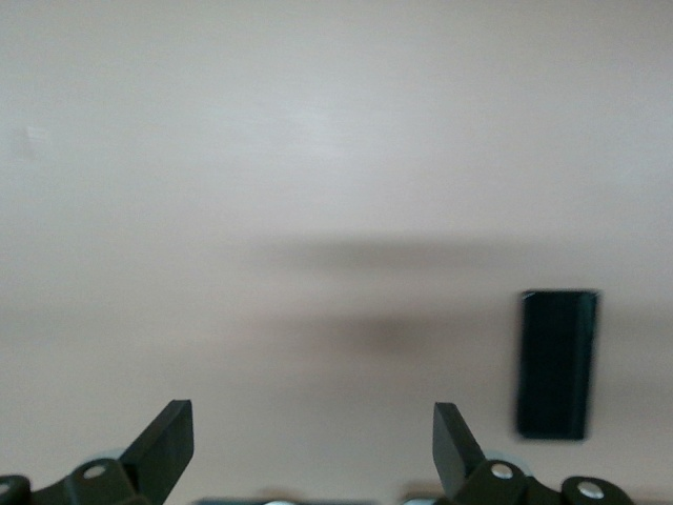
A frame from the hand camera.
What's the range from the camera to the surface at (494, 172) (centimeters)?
37.5 cm

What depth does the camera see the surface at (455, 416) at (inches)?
5.3 in

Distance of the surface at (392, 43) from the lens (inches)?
14.1 in

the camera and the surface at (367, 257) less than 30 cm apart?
no

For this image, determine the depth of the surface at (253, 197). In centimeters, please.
39.0 cm

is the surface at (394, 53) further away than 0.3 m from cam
yes

